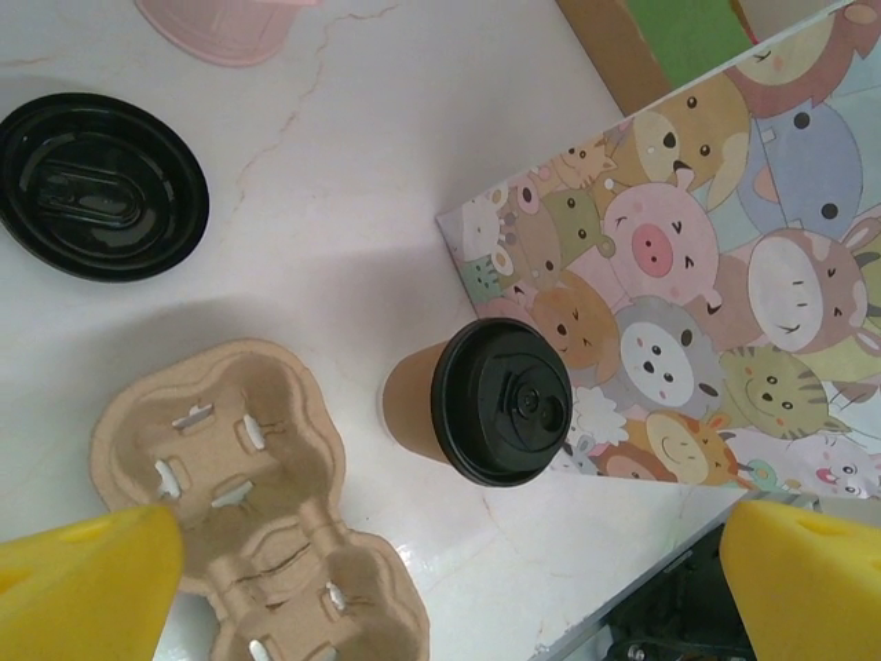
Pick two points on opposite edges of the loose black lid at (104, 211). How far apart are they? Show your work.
Actual span ≈ 8.9 cm
Edges: (104, 97), (104, 281)
Span in pixels = 281 − 97 = 184 px
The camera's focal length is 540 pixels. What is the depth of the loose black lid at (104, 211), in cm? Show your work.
Depth = focal length × actual span / span in pixels = 540 × 8.9 / 184 = 26.1 cm
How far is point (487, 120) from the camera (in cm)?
43.2
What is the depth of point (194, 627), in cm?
26.9
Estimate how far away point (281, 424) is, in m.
0.28
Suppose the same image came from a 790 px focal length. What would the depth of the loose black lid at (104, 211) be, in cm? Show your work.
Depth = focal length × actual span / span in pixels = 790 × 8.9 / 184 = 38.2 cm
